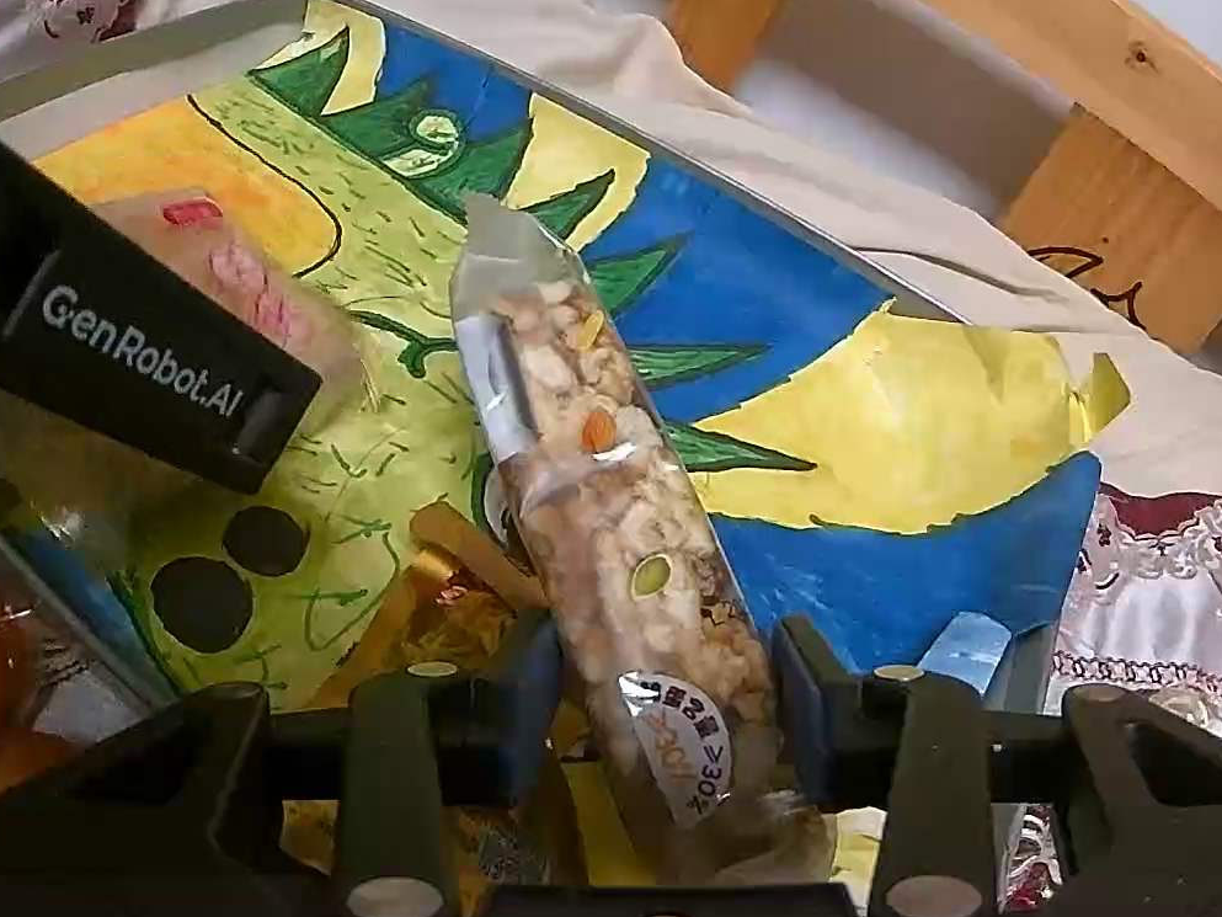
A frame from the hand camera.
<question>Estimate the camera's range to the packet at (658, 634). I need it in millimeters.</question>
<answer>About 137 millimeters from the camera.</answer>
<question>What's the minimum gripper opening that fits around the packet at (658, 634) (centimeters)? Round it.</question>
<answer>Around 3 centimeters across.</answer>
